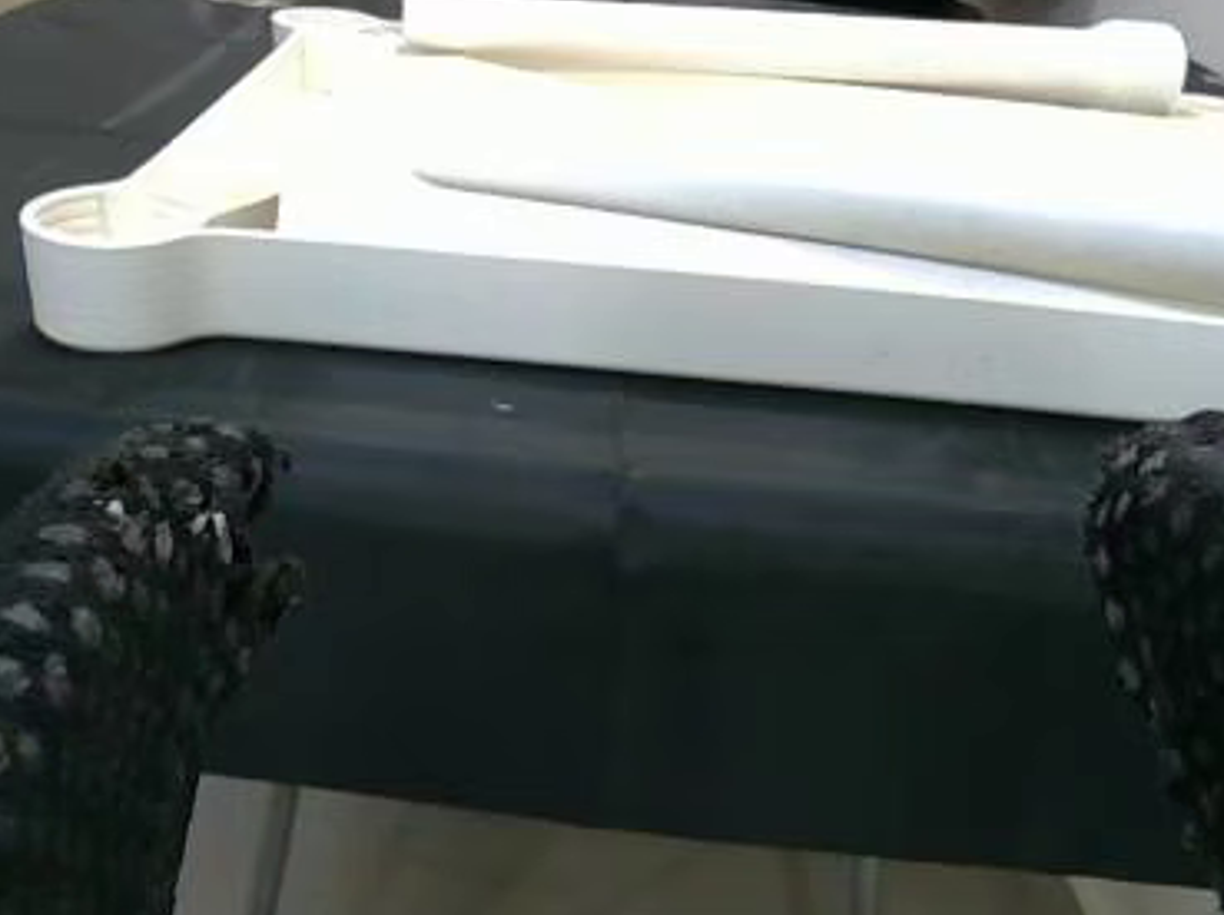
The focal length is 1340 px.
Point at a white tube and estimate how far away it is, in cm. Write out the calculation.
Position in the image: (1116, 64)
Edge pixels: (406, 11), (1187, 70)
Size in pixels = √((1187 - 406)² + (70 - 11)²) = 783 px
Actual size ≈ 37.9 cm
Distance from the camera = focal length × actual size / size in pixels = 1340 × 37.9 / 783 = 64.9 cm
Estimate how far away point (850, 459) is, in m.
0.332
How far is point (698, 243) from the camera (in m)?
0.383
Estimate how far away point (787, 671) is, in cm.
31.2
